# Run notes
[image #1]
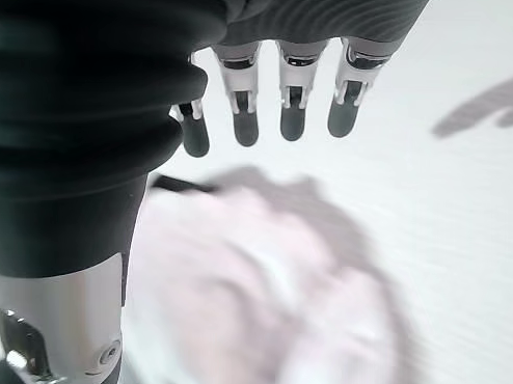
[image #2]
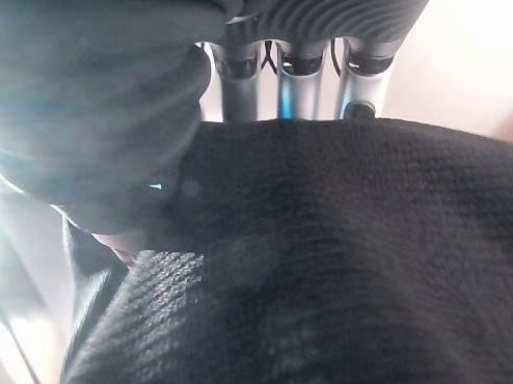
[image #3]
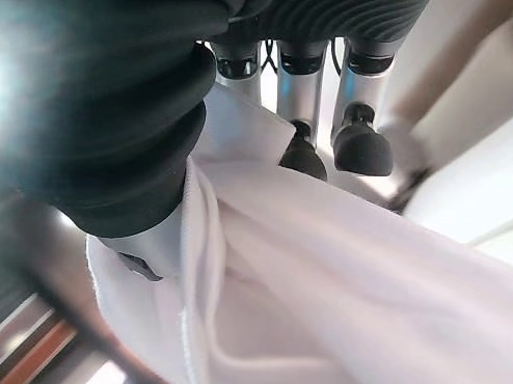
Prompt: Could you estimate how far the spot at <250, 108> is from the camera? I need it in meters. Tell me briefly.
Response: Roughly 0.113 m.

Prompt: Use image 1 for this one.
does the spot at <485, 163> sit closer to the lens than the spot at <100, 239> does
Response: no

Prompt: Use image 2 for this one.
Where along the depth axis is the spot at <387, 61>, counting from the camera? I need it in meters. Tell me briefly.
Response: Somewhere near 0.115 m.

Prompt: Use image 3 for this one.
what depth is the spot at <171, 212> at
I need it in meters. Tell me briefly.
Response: It's 0.074 m away.

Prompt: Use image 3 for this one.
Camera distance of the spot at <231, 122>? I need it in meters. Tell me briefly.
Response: Looks like 0.110 m.

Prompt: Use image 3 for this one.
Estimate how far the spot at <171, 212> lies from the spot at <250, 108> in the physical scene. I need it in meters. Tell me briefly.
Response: 0.054 m or so.

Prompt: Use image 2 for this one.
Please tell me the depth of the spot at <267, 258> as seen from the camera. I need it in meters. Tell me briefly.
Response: Somewhere near 0.070 m.

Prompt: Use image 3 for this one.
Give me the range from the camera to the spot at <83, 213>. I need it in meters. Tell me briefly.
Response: About 0.062 m from the camera.

